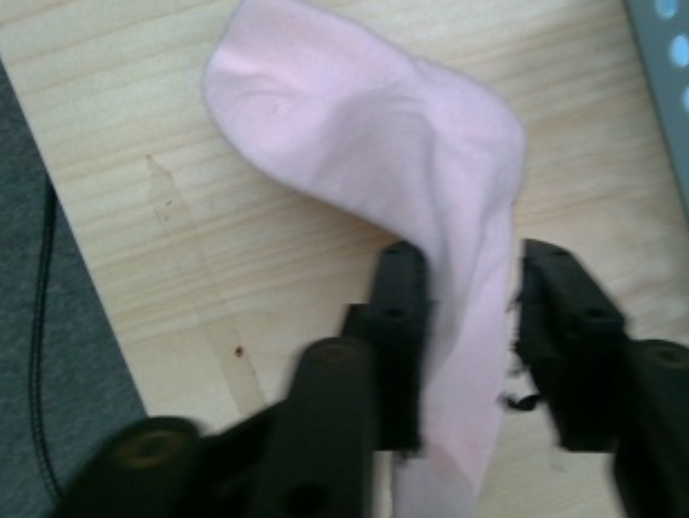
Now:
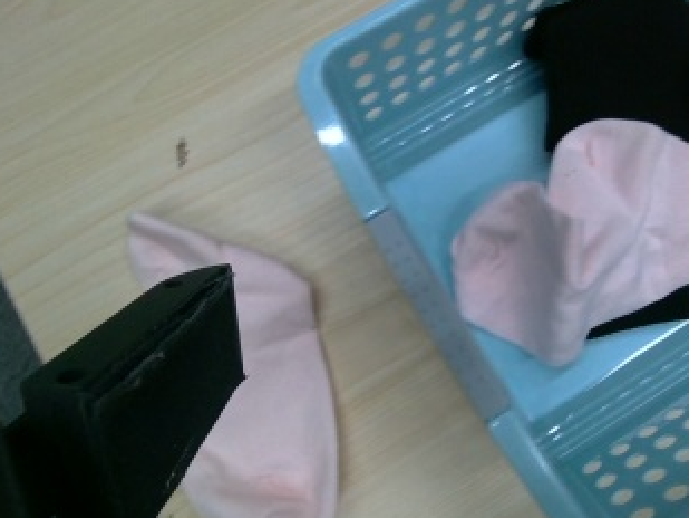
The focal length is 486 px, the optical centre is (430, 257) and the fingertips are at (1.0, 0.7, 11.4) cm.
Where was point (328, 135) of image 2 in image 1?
out of view
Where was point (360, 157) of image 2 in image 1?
out of view
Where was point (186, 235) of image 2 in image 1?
[337, 26]
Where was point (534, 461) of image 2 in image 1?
out of view
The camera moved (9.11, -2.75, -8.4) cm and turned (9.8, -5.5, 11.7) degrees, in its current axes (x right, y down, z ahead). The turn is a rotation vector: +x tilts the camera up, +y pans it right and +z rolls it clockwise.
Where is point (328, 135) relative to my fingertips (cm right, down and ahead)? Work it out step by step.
Same point in image 1: out of view, so can't triangulate
Depth by eye ≈ 17.1 cm
Right of the camera = (x − centre x) × depth ÷ focal length = (328 − 430) × 17.1 ÷ 486 = -3.6 cm
Down from the camera = (y − centre y) × depth ÷ focal length = (135 − 257) × 17.1 ÷ 486 = -4.3 cm
Offset = (right, down, depth) − fingertips = (-3.6, -4.3, 17.1) − (1.0, 0.7, 11.4) = (-4.6, -5.0, 5.7) cm
Between the fingers? no
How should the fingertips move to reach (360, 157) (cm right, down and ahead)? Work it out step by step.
Same point in image 1: out of view, so can't triangulate
Depth by eye ≈ 17.1 cm
Right of the camera = (x − centre x) × depth ÷ focal length = (360 − 430) × 17.1 ÷ 486 = -2.5 cm
Down from the camera = (y − centre y) × depth ÷ focal length = (157 − 257) × 17.1 ÷ 486 = -3.5 cm
Offset = (right, down, depth) − fingertips = (-2.5, -3.5, 17.1) − (1.0, 0.7, 11.4) = (-3.5, -4.2, 5.7) cm
Between the fingers? no
